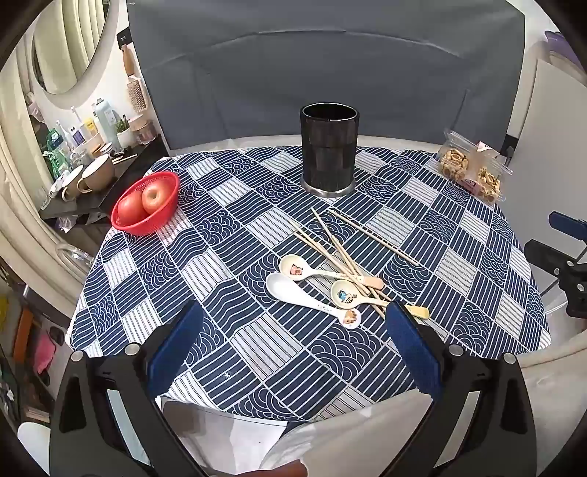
From where the camera sits, does pixel x=422, y=191 lie nearer than pixel x=315, y=394?
No.
From where the camera sits, does pixel x=338, y=313 lie nearer than pixel x=156, y=230?
Yes.
camera to pixel x=161, y=298 distance pls
About 30.5 centimetres.
Pixel x=461, y=280 is less than 12 centimetres from camera, true?
No.
Report the depth value at pixel x=343, y=235.
About 36.0 centimetres.
